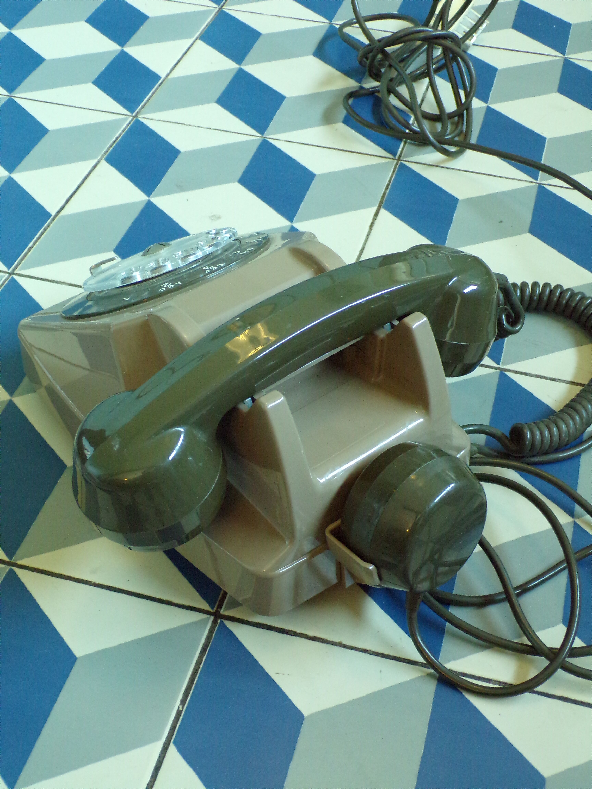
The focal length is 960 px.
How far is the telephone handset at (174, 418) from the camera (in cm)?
41.1
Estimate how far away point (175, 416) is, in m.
0.381
